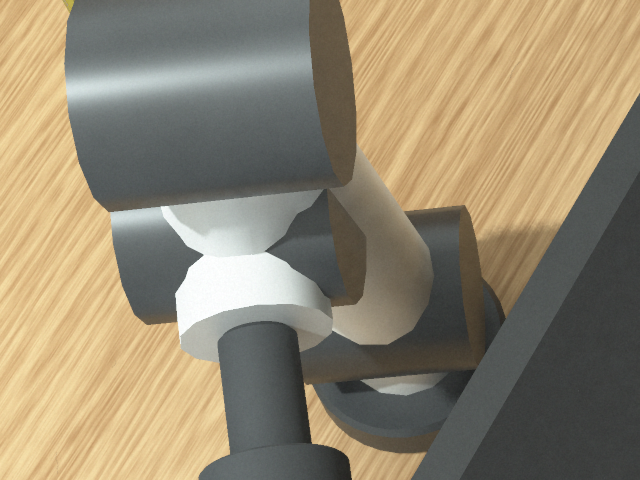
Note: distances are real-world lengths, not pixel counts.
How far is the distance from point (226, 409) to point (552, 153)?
1.773ft

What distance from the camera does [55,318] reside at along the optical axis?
1709 millimetres

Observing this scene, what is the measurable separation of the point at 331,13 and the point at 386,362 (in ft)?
1.420

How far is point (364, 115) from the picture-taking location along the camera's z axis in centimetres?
173.4

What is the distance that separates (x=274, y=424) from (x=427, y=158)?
0.544 m

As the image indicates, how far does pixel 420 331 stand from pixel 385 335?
0.027m

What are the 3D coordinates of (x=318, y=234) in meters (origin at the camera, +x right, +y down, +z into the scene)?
(-0.001, -0.003, 1.204)

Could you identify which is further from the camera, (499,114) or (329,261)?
(499,114)

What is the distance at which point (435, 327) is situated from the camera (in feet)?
4.871

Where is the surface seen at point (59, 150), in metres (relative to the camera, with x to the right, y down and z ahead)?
(-0.200, -0.069, 1.780)

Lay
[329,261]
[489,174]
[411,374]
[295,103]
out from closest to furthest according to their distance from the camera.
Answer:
1. [295,103]
2. [329,261]
3. [411,374]
4. [489,174]

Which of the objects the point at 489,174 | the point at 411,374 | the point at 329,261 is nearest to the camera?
the point at 329,261

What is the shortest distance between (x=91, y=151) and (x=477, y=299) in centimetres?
51.4

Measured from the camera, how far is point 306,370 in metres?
1.518

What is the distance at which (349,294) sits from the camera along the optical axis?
1233mm

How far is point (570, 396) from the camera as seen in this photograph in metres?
1.136

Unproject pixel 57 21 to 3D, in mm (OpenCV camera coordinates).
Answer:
(-208, -173, 1839)

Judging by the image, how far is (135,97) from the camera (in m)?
1.073

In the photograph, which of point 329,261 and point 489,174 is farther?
point 489,174

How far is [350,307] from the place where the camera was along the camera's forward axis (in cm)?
139.3

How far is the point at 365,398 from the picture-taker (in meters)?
1.584

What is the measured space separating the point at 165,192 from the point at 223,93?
65 millimetres
